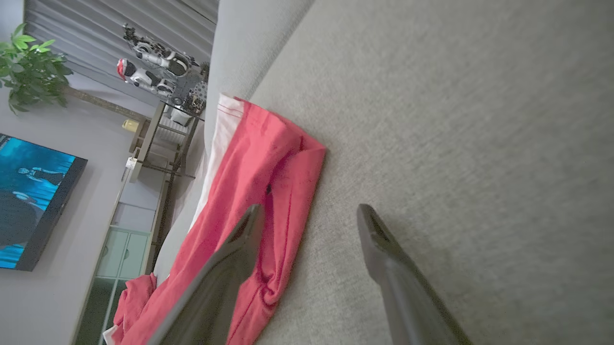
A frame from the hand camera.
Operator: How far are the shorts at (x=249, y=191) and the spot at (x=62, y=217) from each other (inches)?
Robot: 112.6
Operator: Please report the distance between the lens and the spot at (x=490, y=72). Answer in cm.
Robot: 9.0
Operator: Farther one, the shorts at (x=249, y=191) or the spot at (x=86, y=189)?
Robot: spot at (x=86, y=189)
